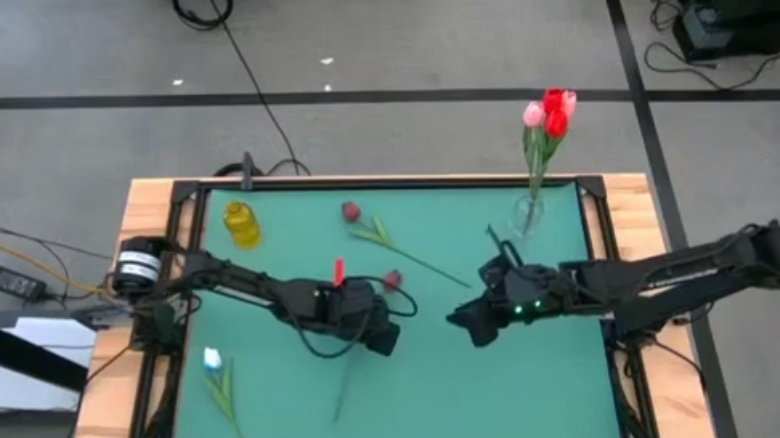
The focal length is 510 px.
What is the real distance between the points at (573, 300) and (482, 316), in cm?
13.3
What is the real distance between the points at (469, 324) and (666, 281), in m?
0.283
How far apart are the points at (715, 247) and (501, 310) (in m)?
0.308
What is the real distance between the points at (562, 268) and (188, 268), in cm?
53.2
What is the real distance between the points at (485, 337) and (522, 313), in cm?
7.7
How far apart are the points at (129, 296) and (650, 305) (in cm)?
83.0
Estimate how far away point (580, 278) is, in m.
0.762
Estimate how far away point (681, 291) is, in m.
0.839
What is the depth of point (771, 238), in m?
0.715
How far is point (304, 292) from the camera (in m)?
0.794
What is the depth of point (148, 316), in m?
0.836
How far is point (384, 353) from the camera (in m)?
0.917
